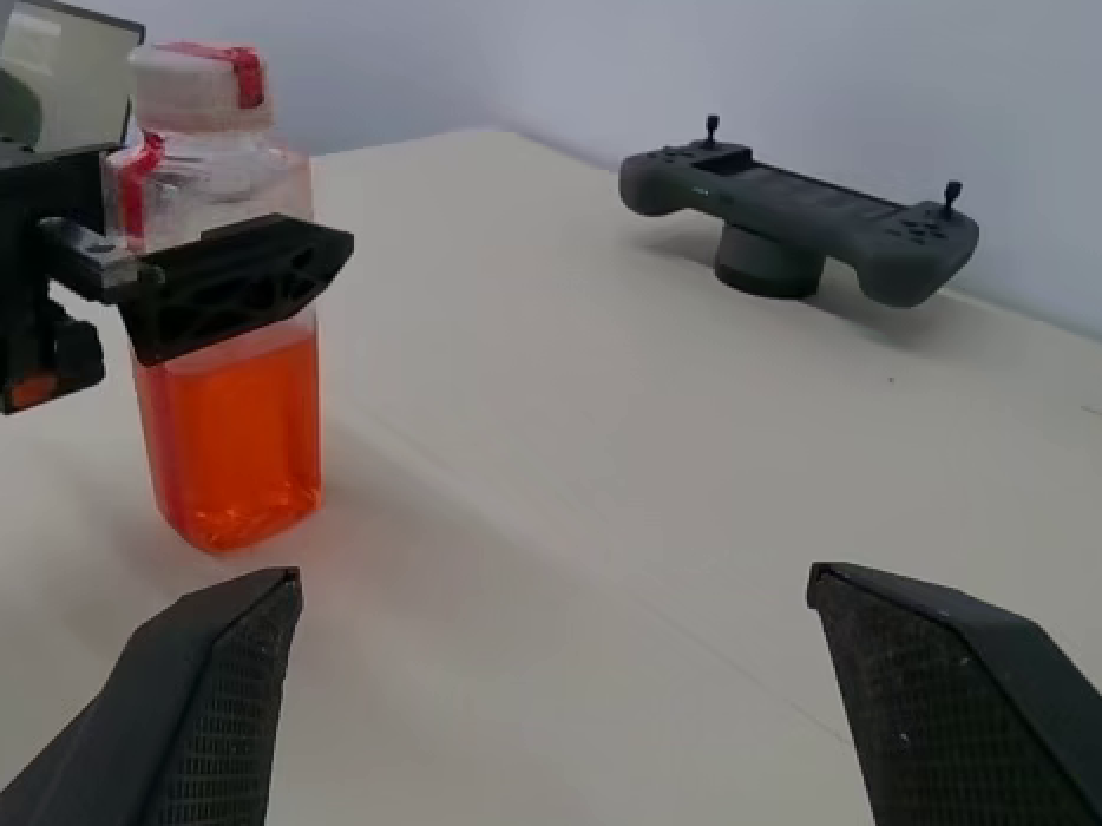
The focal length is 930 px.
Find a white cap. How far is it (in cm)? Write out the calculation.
Location: (197, 86)
Opposite edges: (136, 90), (268, 85)
Size in pixels = √((268 − 136)² + (90 − 85)²) = 132 px
Real size ≈ 3.4 cm
Distance = focal length × real size ÷ size in pixels = 930 × 3.4 ÷ 132 = 24.0 cm
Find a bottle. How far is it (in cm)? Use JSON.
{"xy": [227, 409], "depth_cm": 29.3}
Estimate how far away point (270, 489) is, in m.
0.324
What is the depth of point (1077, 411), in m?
0.451
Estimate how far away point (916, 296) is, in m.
0.475
